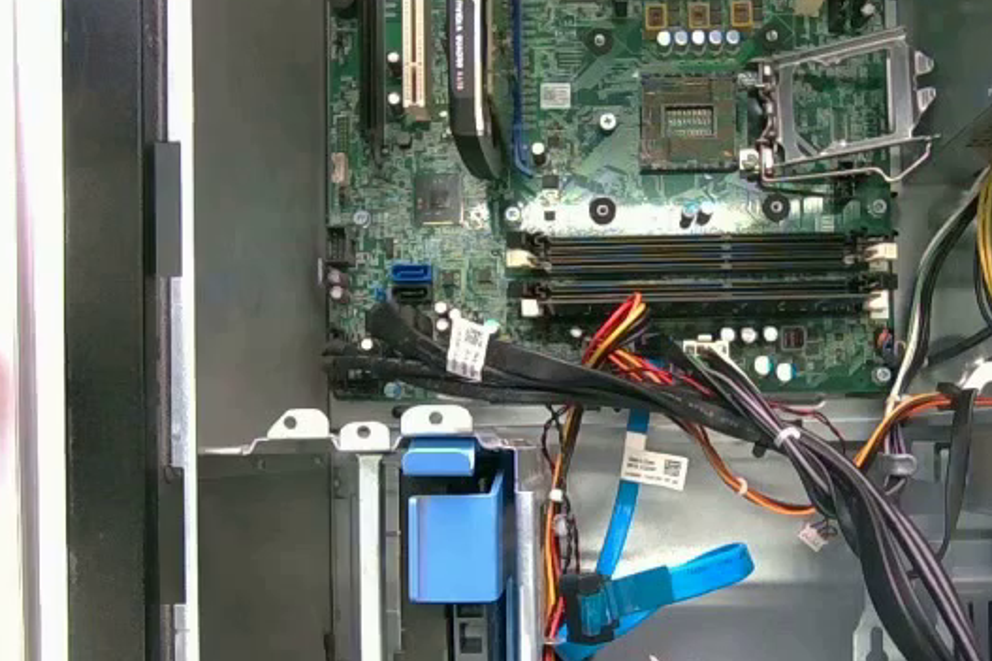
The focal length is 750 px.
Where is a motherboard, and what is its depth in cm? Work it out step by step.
Location: (558, 142)
Edges: (328, 173), (892, 184)
Size in pixels = √((892 − 328)² + (184 − 173)²) = 564 px
Real size ≈ 24.4 cm
Depth = focal length × real size ÷ size in pixels = 750 × 24.4 ÷ 564 = 32.4 cm
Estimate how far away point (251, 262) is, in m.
0.246
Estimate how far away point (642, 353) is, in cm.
29.4
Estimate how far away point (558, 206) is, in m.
0.325
